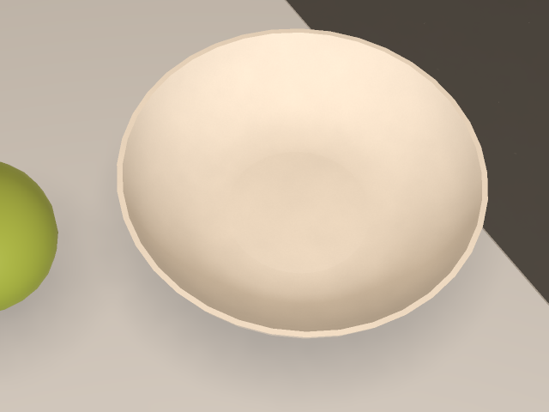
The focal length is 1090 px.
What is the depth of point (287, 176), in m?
0.621
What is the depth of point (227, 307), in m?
0.553
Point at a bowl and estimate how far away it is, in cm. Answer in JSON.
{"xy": [302, 183], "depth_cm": 61.9}
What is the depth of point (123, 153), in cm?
57.5
